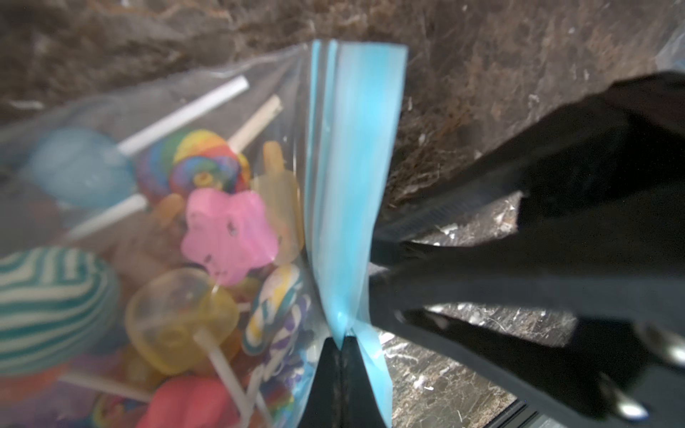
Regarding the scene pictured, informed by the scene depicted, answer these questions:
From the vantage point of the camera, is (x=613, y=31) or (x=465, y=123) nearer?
(x=465, y=123)

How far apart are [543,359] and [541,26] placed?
123 mm

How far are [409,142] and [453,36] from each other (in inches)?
1.52

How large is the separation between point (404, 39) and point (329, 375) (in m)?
0.105

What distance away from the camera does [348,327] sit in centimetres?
8.0

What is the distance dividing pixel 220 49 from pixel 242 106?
0.045ft

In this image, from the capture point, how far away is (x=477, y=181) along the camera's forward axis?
0.243 feet

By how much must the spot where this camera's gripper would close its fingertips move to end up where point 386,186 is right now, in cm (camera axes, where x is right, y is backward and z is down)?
(1.9, 0.0, -6.1)

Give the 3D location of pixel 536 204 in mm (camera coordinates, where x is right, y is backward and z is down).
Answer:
(65, -78, -3)

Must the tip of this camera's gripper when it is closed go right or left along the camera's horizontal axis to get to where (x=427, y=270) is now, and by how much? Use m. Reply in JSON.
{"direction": "right", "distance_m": 0.023}

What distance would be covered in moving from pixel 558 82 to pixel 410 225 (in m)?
0.110

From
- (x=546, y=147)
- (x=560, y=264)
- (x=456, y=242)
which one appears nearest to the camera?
(x=560, y=264)

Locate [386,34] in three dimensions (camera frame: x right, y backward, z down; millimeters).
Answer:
(16, -78, -55)

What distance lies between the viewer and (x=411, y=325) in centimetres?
7.4

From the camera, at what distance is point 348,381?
7.1 centimetres

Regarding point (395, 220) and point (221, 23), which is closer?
point (221, 23)

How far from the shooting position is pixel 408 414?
0.495 ft

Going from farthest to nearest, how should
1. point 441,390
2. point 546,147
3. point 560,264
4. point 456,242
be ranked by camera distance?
point 441,390, point 456,242, point 546,147, point 560,264

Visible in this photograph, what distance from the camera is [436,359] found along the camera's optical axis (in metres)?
0.145

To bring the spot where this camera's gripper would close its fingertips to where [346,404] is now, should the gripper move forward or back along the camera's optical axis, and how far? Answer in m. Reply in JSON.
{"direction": "back", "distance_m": 0.031}

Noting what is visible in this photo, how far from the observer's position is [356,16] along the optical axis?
7.4 centimetres

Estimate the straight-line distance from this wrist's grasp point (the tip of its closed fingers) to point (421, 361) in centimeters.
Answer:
7.1

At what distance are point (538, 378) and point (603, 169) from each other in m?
0.057

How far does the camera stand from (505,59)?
0.101m

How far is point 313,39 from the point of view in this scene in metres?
0.071

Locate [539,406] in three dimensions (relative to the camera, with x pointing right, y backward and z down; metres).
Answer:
(0.056, -0.067, 0.051)

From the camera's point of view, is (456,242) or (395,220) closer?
(395,220)
